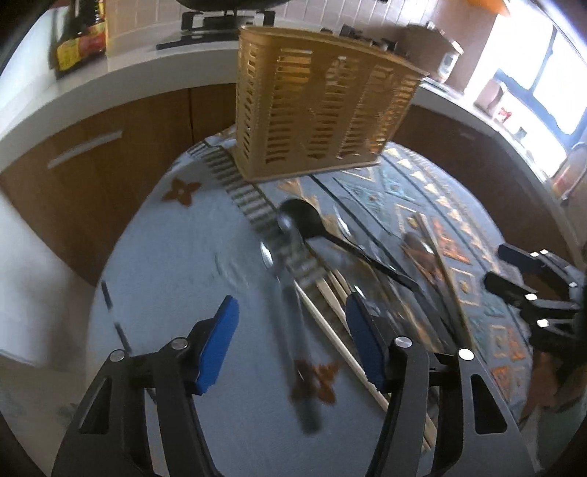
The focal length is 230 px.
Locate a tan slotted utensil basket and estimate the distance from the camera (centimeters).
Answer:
(319, 109), 16.8 centimeters

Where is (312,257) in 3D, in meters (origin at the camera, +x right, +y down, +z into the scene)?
(0.016, 0.012, 0.187)

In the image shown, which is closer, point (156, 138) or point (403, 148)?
point (156, 138)

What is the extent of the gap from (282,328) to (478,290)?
0.24 m

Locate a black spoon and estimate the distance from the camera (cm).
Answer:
[323,235], 18.9 cm

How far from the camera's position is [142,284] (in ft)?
0.48

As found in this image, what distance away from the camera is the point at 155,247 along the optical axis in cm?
16.4

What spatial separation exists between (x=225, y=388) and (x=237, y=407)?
16 millimetres

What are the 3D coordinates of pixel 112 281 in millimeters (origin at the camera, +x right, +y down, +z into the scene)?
(-149, 32, 141)

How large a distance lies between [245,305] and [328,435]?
0.12 m

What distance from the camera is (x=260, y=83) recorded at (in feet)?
0.42

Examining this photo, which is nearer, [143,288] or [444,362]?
[444,362]

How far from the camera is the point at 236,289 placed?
0.16m

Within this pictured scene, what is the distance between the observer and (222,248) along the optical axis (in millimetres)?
176

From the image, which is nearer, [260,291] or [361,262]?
[260,291]

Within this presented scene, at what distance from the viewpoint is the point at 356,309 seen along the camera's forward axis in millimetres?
97

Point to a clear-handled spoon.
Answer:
[293, 312]

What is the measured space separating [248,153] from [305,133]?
55mm

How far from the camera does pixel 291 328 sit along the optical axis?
0.15m

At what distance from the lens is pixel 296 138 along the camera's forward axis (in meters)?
0.19
